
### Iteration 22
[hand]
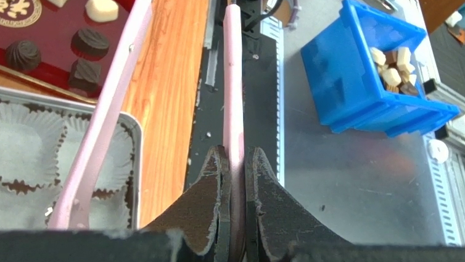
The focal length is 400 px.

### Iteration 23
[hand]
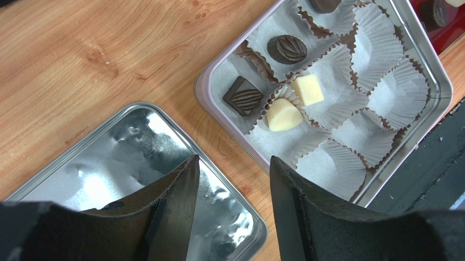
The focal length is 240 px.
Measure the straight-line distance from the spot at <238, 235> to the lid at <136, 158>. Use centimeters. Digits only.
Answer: 12.6
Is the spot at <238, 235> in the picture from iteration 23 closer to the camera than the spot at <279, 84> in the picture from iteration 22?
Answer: Yes
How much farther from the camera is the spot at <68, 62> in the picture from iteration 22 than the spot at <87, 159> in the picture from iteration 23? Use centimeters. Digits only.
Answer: 20.0
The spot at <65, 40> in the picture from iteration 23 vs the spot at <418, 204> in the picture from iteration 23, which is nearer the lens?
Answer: spot at <65, 40> in the picture from iteration 23
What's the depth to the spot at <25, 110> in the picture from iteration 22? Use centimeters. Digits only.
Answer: 32.2
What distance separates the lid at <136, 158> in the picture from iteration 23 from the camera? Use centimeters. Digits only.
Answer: 19.9
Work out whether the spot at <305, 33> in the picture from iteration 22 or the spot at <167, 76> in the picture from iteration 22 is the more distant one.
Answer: spot at <305, 33> in the picture from iteration 22
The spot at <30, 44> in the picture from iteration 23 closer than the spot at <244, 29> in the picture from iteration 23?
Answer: Yes
